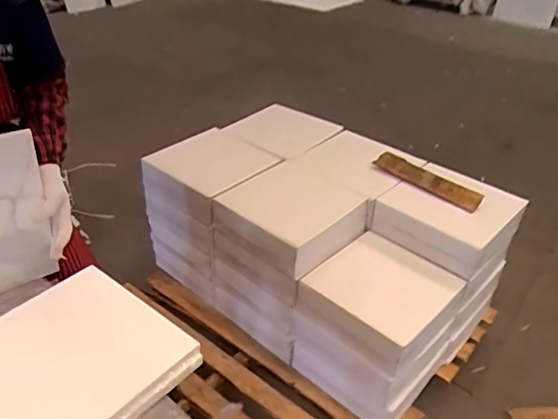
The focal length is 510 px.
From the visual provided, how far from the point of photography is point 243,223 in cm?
135.8

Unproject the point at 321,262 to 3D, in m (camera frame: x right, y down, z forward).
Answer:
(0.114, 0.142, 1.378)

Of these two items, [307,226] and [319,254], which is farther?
[307,226]

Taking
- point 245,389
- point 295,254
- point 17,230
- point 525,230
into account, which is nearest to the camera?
point 17,230

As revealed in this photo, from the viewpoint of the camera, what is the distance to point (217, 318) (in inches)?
62.95

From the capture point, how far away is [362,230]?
4.845 feet

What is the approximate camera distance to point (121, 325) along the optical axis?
90.2cm

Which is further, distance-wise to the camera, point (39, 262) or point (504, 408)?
point (504, 408)

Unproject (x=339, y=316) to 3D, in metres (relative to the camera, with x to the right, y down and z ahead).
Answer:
(0.151, 0.266, 1.275)

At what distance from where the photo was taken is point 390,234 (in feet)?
4.916

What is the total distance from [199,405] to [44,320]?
0.609 meters

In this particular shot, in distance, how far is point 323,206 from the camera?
1.713 metres

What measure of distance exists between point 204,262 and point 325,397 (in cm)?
53.0

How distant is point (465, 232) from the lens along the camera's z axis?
1.442 m

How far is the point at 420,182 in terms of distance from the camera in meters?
1.552

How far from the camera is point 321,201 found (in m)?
1.709

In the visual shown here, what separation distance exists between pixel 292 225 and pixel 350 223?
0.996 ft

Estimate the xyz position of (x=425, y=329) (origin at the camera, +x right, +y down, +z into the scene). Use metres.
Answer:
(0.352, 0.288, 1.226)

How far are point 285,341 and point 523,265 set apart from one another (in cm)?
115.6

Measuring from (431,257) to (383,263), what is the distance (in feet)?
0.490

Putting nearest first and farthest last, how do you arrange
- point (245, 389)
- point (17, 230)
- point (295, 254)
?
point (17, 230)
point (295, 254)
point (245, 389)

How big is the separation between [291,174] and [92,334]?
35.13 inches
